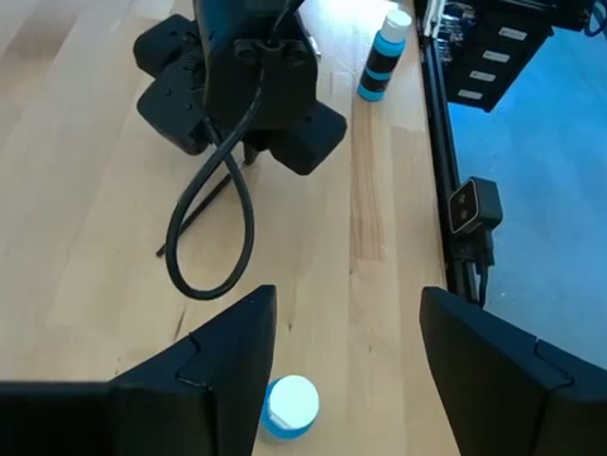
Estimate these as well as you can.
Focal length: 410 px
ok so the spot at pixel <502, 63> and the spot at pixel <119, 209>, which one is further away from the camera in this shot The spot at pixel <502, 63>.
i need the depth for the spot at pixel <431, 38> 0.578 metres.
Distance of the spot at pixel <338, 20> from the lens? 0.563 metres.
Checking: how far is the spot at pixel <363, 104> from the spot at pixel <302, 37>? 0.291 metres.
